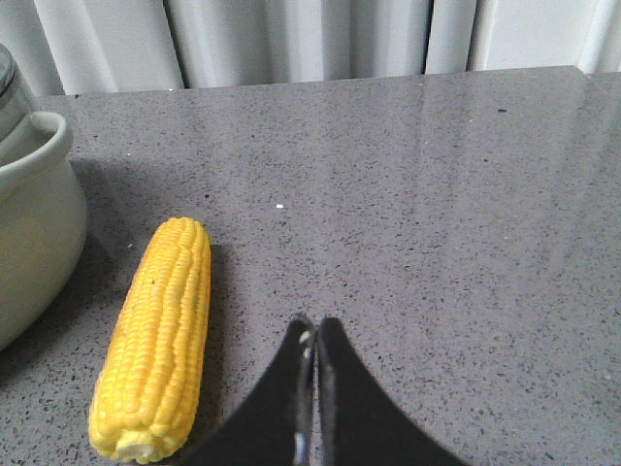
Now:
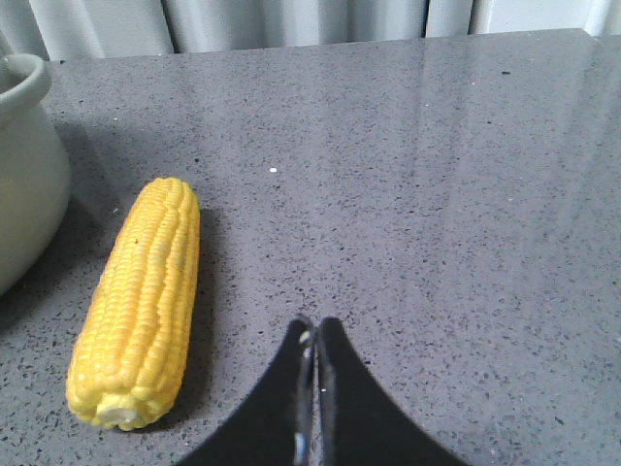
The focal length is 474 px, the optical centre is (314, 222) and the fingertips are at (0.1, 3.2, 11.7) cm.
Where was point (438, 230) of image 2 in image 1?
[436, 267]
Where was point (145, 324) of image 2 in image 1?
[162, 364]
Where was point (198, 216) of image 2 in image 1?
[209, 254]
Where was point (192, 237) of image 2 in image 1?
[204, 276]
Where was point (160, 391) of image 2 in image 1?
[176, 428]
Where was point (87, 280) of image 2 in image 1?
[104, 315]
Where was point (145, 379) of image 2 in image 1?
[162, 416]
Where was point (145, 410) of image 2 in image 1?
[161, 445]
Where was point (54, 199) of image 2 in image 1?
[73, 239]
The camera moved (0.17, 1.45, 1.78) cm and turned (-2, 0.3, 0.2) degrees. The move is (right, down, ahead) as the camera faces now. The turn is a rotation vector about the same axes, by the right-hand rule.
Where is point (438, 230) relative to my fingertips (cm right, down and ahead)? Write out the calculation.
In image 1: (436, 267)
Lens distortion: small
Without the rotation = (436, 267) rotated by (2, -0.3, -0.2) degrees = (433, 250)
Shift in y = 250 - 230 = 20 px
Pixels from centre = 250 - 222 = 28 px
Depth = (focal length * move down - pixels from centre * move ahead) / shift = (474 * 1.45 - 28 * 1.78) / 20 = (687.3 - 49.84) / 20 = 637.46 / 20 = 31.9 cm
Right of the camera = (x - centre x) * depth / focal length = (438 - 314) * 31.9 / 474 = 8.3 cm
Down from the camera = (y - centre y) * depth / focal length = (230 - 222) * 31.9 / 474 = 0.5 cm
From the fingertips = (right, down, depth) - fingertips = (8.3, 0.5, 31.9) - (0.1, 3.2, 11.7) = (8.2, -2.7, 20.2) cm
Would closing now pinch that exact spot? no
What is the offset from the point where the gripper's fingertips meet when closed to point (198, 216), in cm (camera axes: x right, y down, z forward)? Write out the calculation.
In image 1: (209, 254)
Lens distortion: small
Without the rotation = (209, 254) rotated by (2, -0.3, -0.2) degrees = (207, 238)
Shift in y = 238 - 216 = 22 px
Pixels from centre = 238 - 222 = 16 px
Depth = (focal length * move down - pixels from centre * move ahead) / shift = (474 * 1.45 - 16 * 1.78) / 22 = (687.3 - 28.48) / 22 = 658.82 / 22 = 29.9 cm
Right of the camera = (x - centre x) * depth / focal length = (198 - 314) * 29.9 / 474 = -7.3 cm
Down from the camera = (y - centre y) * depth / focal length = (216 - 222) * 29.9 / 474 = -0.4 cm
From the fingertips = (right, down, depth) - fingertips = (-7.3, -0.4, 29.9) - (0.1, 3.2, 11.7) = (-7.4, -3.6, 18.2) cm
Would closing now pinch that exact spot? no
